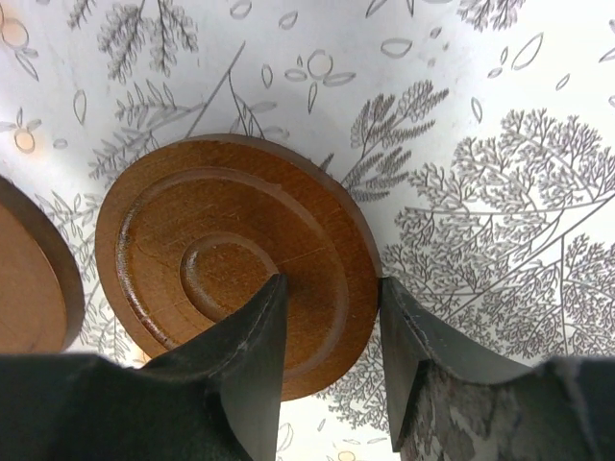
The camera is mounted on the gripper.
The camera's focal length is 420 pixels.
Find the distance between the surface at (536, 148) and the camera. 12.8 centimeters
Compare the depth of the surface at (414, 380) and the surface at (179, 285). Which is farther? The surface at (179, 285)
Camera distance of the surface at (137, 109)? 15.0 centimeters
